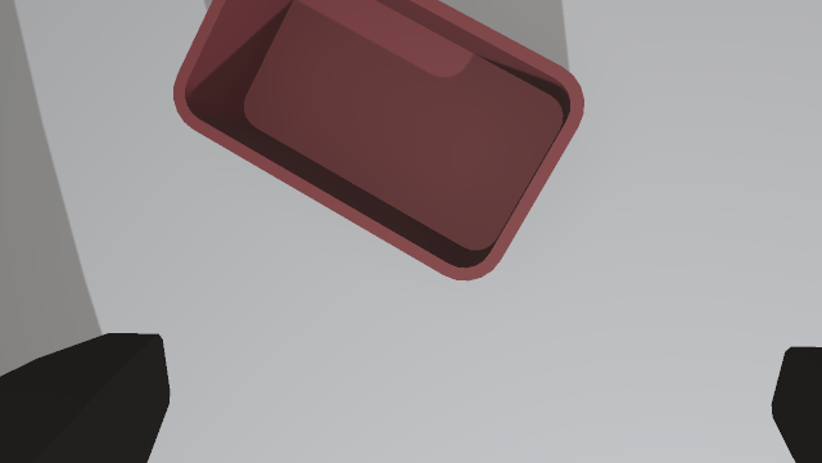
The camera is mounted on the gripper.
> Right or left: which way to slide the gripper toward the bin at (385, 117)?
left
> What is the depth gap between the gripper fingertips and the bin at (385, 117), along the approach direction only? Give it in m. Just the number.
0.28
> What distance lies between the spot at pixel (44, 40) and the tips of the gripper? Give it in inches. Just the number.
16
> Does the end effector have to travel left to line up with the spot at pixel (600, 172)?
no
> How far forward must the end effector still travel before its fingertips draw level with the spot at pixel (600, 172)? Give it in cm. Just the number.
26
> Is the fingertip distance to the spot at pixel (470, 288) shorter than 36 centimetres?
yes
